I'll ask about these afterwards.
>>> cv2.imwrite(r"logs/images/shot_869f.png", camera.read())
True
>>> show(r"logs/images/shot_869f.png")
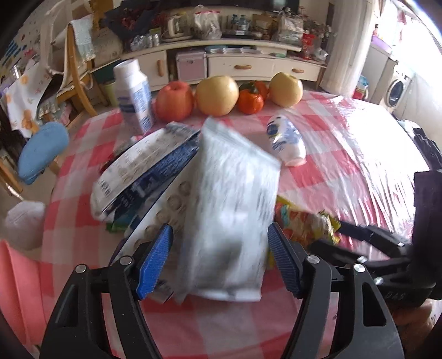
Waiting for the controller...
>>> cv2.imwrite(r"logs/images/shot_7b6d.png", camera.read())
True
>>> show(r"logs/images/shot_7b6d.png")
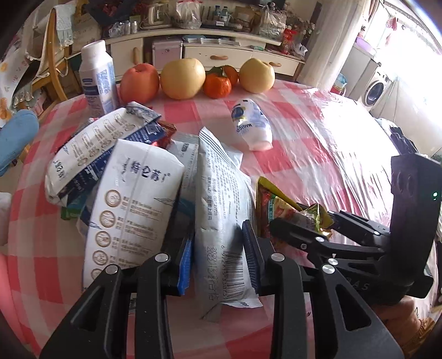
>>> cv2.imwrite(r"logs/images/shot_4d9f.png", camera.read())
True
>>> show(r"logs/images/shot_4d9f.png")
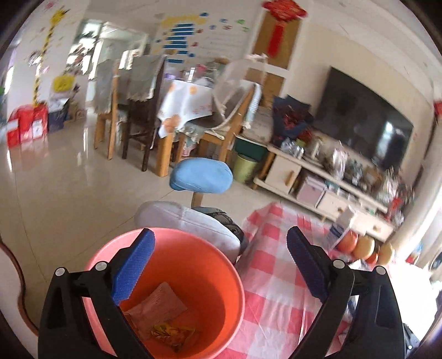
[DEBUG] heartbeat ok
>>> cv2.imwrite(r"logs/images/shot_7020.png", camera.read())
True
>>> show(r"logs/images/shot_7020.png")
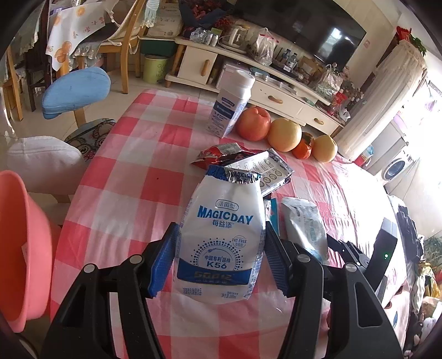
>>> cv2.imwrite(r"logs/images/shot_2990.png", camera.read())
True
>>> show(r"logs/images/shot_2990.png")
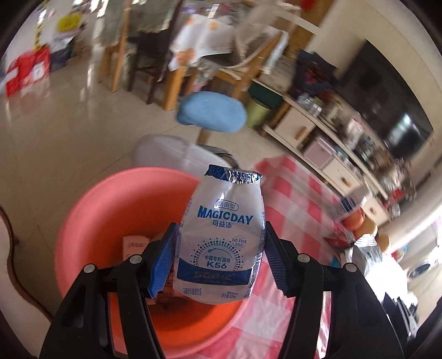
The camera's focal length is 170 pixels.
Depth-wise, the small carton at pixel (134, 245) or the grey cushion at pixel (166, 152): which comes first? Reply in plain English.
The small carton is closer.
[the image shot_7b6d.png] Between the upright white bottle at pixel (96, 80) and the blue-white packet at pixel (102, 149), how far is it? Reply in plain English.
Estimated: 14.4 centimetres.
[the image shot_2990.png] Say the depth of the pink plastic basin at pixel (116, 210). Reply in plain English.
About 19.2 centimetres from the camera.
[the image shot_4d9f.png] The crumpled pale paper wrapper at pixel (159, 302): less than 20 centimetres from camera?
Nope.
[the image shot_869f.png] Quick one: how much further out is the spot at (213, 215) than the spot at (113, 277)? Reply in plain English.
Approximately 5.6 centimetres.
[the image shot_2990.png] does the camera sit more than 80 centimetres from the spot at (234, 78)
Yep.
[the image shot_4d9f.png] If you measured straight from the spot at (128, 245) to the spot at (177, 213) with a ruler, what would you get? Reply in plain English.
Around 14.8 centimetres.
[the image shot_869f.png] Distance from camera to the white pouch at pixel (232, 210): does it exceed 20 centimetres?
Nope.
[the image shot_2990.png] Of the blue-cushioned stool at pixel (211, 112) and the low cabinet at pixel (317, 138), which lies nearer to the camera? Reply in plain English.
Should be the blue-cushioned stool.
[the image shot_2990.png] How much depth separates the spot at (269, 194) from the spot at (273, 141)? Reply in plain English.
Looks like 117.3 centimetres.
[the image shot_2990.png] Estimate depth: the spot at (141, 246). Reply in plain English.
It's 26.2 centimetres away.
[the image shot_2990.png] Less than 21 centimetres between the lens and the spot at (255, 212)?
Yep.
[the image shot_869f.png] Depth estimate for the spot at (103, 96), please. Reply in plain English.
It's roughly 111.0 centimetres from the lens.
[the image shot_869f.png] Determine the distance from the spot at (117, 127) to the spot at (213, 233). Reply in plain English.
Estimated: 32.4 centimetres.
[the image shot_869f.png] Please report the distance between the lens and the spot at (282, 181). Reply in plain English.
That's 22.8 centimetres.
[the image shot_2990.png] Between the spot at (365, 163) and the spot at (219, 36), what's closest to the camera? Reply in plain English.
The spot at (219, 36), I think.
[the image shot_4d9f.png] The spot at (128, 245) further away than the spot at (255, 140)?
Nope.
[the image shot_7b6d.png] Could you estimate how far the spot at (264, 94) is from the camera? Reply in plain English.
I'd estimate 34.1 centimetres.
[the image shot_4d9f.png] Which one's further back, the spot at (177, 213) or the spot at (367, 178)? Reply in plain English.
The spot at (367, 178) is the farther one.
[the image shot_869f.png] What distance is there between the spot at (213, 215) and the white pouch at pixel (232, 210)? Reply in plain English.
Close to 1.6 centimetres.
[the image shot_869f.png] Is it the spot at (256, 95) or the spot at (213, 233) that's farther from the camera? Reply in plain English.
That's the spot at (256, 95).
